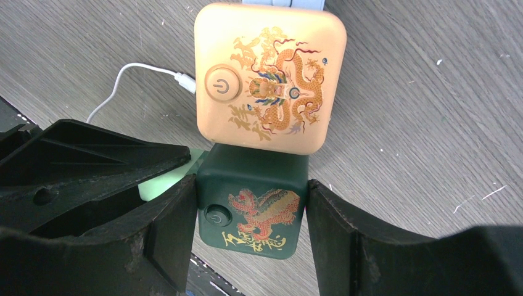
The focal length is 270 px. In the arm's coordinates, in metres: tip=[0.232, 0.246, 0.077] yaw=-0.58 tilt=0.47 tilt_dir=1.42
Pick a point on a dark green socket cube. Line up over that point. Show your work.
Dark green socket cube: at (254, 179)
Going straight down, the gripper lands at: (252, 183)
Gap right in the picture ≈ 0.005 m
Gap up in the picture ≈ 0.014 m
Picture right, in the arm's axes = (cos(yaw), sin(yaw)) = (cos(-0.58), sin(-0.58)) = (0.836, -0.548)
Picture up, in the arm's axes = (-sin(yaw), cos(yaw)) = (0.548, 0.836)
Move = gap right * picture right + gap up * picture up = 0.005 * (0.836, -0.548) + 0.014 * (0.548, 0.836) = (0.012, 0.009) m
Goal = tip + move = (0.232, 0.246) + (0.012, 0.009) = (0.244, 0.255) m
Length of the move = sqrt(0.012^2 + 0.009^2) = 0.015 m
Lined up before the move (within 0.02 m)? 0.015 < 0.02, so yes
